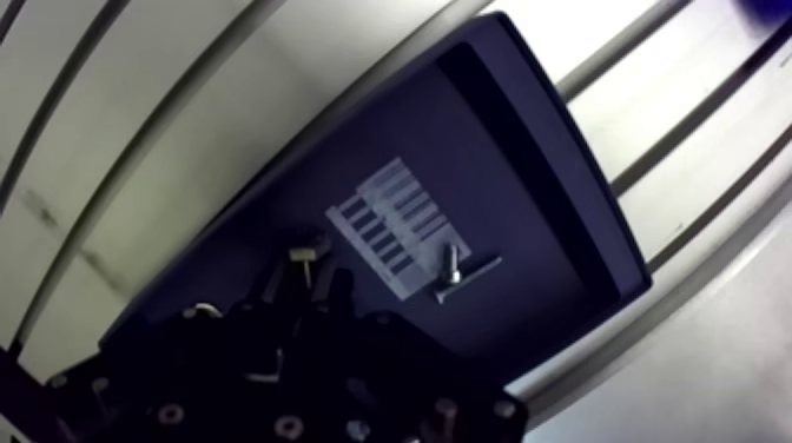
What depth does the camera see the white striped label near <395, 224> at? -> ~17.5 centimetres
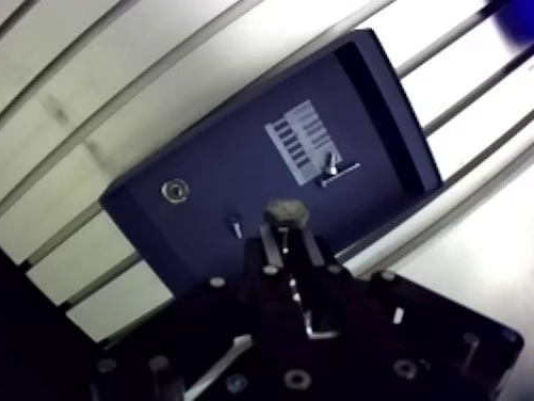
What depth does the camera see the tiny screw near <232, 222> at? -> ~29.3 centimetres
